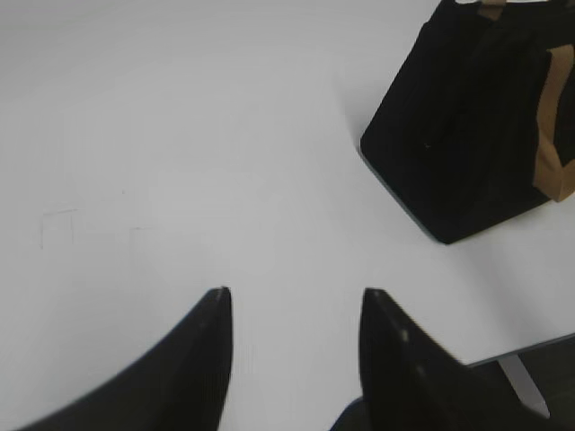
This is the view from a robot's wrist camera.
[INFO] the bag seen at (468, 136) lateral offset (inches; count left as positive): -5
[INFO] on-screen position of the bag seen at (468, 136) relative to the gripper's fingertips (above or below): above
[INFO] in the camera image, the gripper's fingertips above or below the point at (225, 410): above
